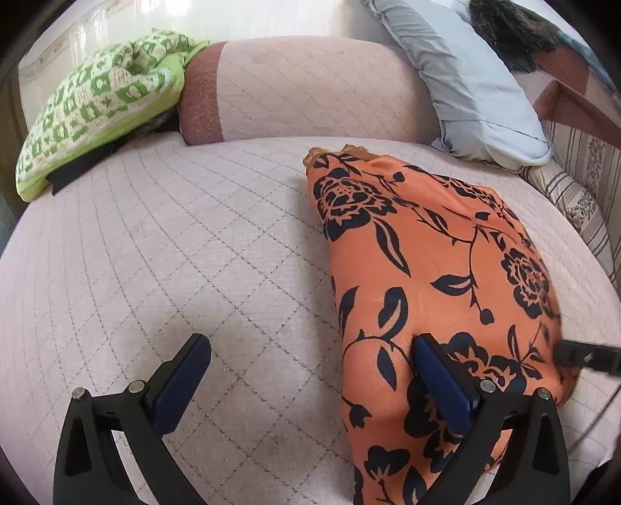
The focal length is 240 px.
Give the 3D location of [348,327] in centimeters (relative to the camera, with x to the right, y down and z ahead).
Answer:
(1.9, 2.9, 11.2)

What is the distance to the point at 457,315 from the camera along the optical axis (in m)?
0.115

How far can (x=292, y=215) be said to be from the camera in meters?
0.228

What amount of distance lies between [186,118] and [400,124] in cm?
40.2

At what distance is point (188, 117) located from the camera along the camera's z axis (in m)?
0.332

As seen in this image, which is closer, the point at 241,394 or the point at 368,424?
the point at 368,424

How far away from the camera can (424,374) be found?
0.089m

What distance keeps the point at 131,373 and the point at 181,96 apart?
44.3 cm

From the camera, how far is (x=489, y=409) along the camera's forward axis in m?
0.049

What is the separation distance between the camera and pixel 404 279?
0.119 meters

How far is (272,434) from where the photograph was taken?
11.3 cm

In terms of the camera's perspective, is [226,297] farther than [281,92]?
No

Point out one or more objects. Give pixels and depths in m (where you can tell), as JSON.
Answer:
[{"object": "pillows", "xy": [465, 77]}, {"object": "bed", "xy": [155, 252], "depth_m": 0.190}]

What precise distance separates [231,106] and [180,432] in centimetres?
44.0

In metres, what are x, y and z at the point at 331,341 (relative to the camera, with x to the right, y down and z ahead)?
(0.015, 0.050, 0.153)

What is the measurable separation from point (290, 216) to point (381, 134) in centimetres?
29.9

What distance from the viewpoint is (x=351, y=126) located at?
1.221ft
